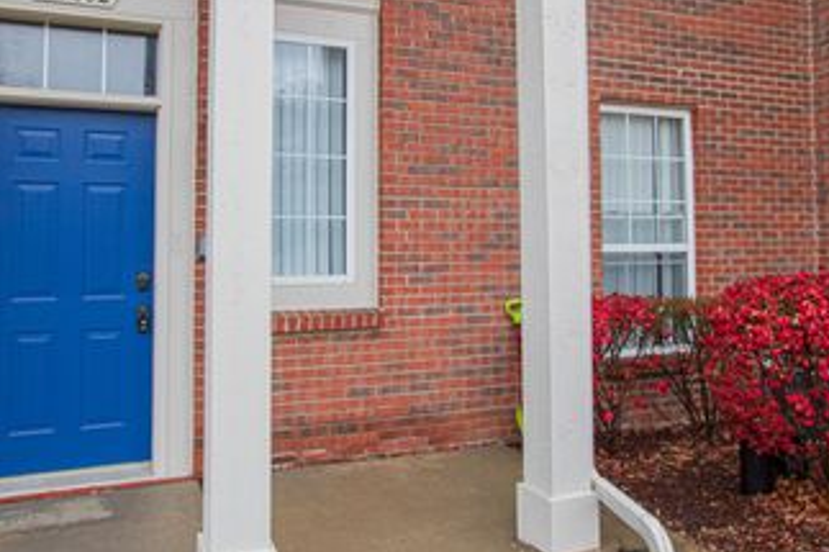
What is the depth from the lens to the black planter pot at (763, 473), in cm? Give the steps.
Edge pixels: (745, 444), (745, 495)
Real size across the line of sight ≈ 27.9 cm
Apparent size = 495 - 444 = 51 px
Focal length ≈ 770 px
Distance from the camera = focal length * real size / apparent size = 770 * 27.9 / 51 = 421.2 cm
